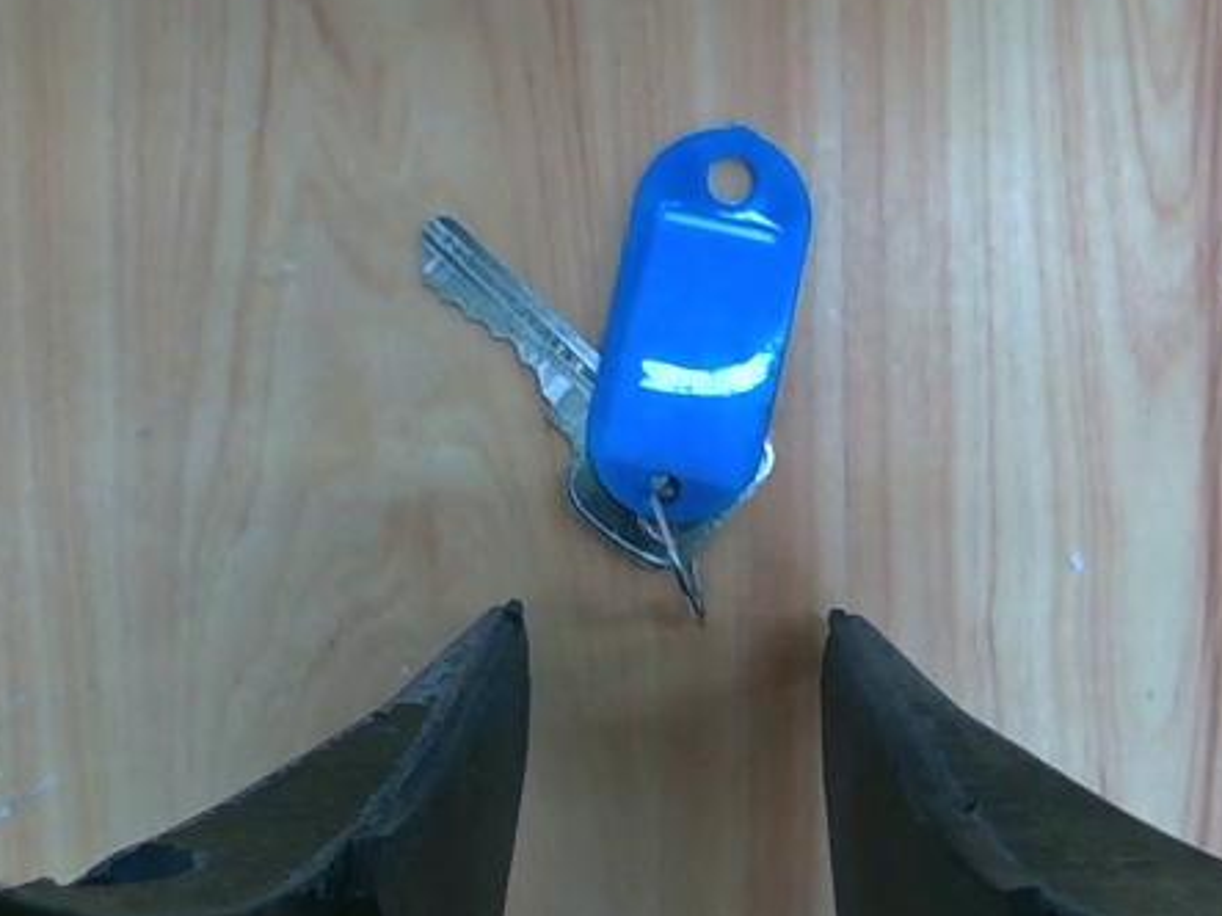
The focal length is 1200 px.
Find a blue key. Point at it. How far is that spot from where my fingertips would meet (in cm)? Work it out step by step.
Where the fingertips would meet: pixel (675, 636), depth ≈ 14.9 cm
Blue key: pixel (718, 238), depth ≈ 14.7 cm
Forward = object depth - fingertip depth = 14.7 - 14.9 = -0.2 cm
Right of the fingertips ≈ 0.5 cm
Down from the fingertips ≈ -4.9 cm
Total distance = √(forward² + right² + down²) = √((-0.2)² + 0.5² + (-4.9)²) = 4.9 cm
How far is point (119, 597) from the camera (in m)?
0.152
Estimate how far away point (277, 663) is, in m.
0.153
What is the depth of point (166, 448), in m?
0.151
